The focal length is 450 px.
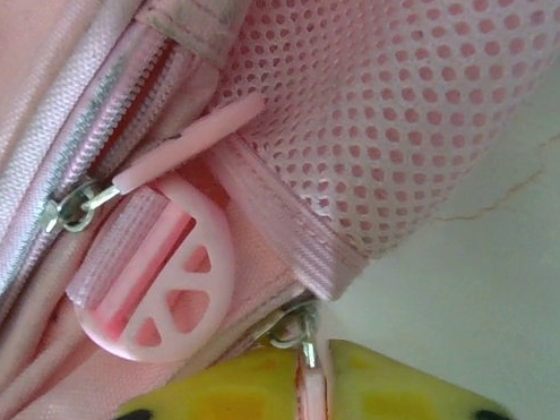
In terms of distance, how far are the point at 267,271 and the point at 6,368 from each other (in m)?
0.056

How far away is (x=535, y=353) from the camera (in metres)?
0.118

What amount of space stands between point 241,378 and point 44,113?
0.056 meters

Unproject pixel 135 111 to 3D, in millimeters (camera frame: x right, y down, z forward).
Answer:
(-26, -17, 80)

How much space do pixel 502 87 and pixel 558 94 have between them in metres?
0.059

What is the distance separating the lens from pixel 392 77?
0.244 ft

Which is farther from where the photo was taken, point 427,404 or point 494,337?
point 494,337

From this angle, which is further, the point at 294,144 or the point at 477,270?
the point at 477,270

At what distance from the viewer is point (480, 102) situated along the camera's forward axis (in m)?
0.071

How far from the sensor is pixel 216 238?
80mm

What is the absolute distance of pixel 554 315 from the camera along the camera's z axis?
0.116 metres

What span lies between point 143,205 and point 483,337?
0.100 metres

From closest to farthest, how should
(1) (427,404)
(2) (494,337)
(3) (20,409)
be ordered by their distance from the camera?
(1) (427,404) < (3) (20,409) < (2) (494,337)

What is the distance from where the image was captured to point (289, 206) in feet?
0.265

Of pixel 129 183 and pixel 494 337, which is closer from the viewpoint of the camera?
pixel 129 183

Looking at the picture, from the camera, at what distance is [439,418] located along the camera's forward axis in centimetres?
6.1

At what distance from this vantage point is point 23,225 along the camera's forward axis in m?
0.081

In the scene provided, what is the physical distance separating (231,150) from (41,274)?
4.2 centimetres

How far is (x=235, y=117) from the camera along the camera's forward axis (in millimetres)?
76

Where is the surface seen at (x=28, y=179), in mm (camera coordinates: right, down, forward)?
(-44, -5, 79)

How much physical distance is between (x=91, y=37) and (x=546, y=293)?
0.123 m

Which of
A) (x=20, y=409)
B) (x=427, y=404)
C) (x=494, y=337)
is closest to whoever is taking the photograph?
(x=427, y=404)

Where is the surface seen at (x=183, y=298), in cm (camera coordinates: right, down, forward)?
(-1.7, 1.6, 8.3)
